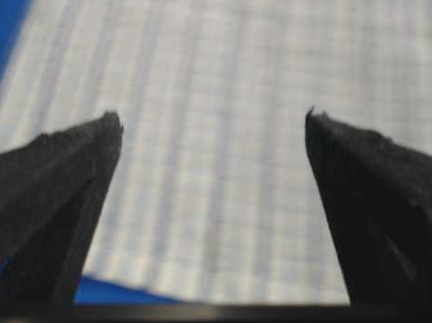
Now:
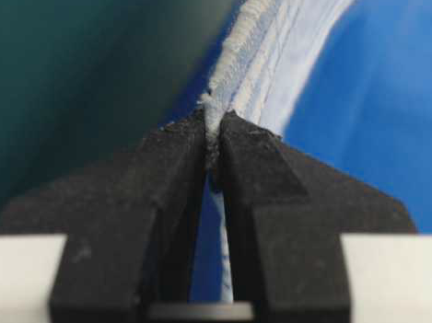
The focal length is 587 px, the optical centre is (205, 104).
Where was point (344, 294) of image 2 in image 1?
on the gripper
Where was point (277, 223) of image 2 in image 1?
on the gripper
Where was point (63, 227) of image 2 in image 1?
on the gripper
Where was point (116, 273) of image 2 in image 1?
on the gripper
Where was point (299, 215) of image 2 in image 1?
on the gripper
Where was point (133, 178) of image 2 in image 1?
on the gripper
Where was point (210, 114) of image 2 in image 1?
moved
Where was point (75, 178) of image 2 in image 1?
on the gripper
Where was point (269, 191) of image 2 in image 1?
on the gripper
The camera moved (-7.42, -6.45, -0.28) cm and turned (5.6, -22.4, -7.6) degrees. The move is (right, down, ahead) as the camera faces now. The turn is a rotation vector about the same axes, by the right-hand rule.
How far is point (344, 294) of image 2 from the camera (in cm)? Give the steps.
In image 1: it moves with the camera, so can't triangulate
Depth ≈ 7.1 cm
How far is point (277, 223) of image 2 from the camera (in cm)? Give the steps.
In image 1: it moves with the camera, so can't triangulate
Depth ≈ 8.5 cm
